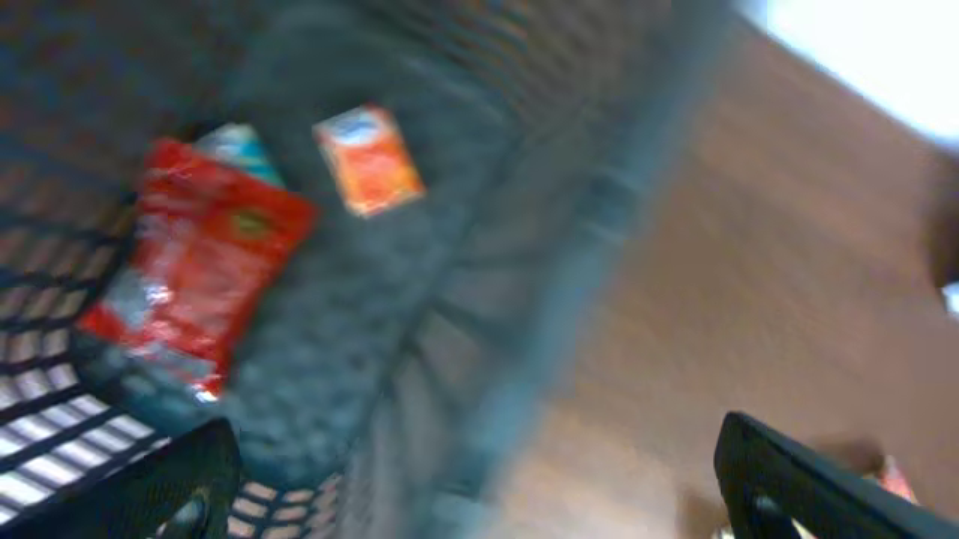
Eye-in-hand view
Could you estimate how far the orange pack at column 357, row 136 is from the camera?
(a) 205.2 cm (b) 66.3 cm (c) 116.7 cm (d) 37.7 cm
(d) 37.7 cm

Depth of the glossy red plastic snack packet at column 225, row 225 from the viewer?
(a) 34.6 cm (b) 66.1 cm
(a) 34.6 cm

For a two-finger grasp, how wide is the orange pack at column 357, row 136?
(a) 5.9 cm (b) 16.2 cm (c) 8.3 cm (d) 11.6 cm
(a) 5.9 cm

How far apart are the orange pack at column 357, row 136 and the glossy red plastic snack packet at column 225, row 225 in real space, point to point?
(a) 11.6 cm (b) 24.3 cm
(a) 11.6 cm

